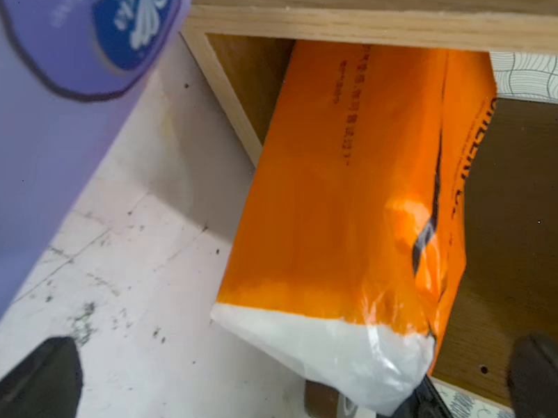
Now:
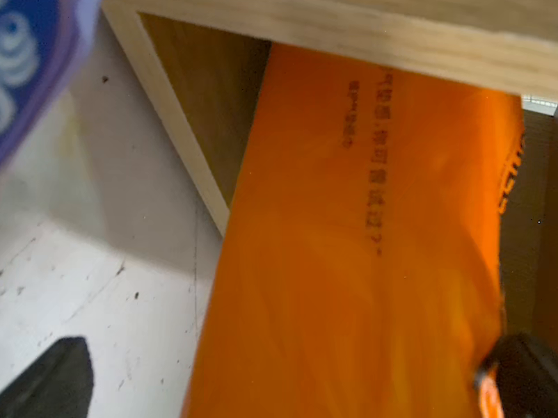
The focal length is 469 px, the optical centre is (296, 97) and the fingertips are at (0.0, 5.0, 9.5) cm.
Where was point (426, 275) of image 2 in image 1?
[376, 175]
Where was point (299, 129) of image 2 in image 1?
[306, 94]
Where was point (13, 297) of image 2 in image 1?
[138, 232]
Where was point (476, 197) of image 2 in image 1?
[416, 127]
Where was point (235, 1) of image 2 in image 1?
[261, 16]
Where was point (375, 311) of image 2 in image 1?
[341, 197]
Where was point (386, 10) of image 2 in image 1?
[344, 7]
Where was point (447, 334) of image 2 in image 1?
[384, 208]
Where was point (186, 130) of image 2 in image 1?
[240, 112]
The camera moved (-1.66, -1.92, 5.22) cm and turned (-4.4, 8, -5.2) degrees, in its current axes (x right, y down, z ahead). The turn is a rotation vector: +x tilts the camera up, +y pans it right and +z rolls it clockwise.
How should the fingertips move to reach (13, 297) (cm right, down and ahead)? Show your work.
In image 1: (138, 232)
Lens distortion: small
Without the rotation = (138, 232) rotated by (4.4, -8, 5.2) degrees = (54, 182)
Disparity in y = 182 − 297 = -115 px
Pixels from centre = 182 − 97 = 85 px
Depth = (focal length × move down − pixels from centre × move ahead) ÷ disparity = (469 × (-1.92) − 85 × 5.22) ÷ (-115) = (-900.48 − 443.7) ÷ (-115) = -1344.18 ÷ (-115) = 11.7 cm
Right of the camera ≈ -7.1 cm
Down from the camera ≈ 4.7 cm
Offset = (right, down, depth) − fingertips = (-7.1, 4.7, 11.7) − (0.0, 5.0, 9.5) = (-7.1, -0.3, 2.2) cm
Between the fingers? no
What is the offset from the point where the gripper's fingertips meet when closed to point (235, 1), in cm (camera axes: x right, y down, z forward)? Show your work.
In image 1: (261, 16)
Lens distortion: small
Without the rotation = (261, 16) rotated by (4.4, -8, 5.2) degrees = (202, -30)
Disparity in x = 202 − 235 = -33 px
Pixels from centre = 202 − 296 = -94 px
Depth = (focal length × move right − pixels from centre × move ahead) ÷ disparity = (469 × (-1.66) − (-94) × 5.22) ÷ (-33) = (-778.54 − (-490.68)) ÷ (-33) = -287.86 ÷ (-33) = 8.7 cm
Right of the camera = (x − centre x) × depth ÷ focal length = (235 − 296) × 8.7 ÷ 469 = -1.1 cm
Down from the camera = (y − centre y) × depth ÷ focal length = (1 − 97) × 8.7 ÷ 469 = -1.8 cm
Offset = (right, down, depth) − fingertips = (-1.1, -1.8, 8.7) − (0.0, 5.0, 9.5) = (-1.1, -6.8, -0.8) cm
Between the fingers? no
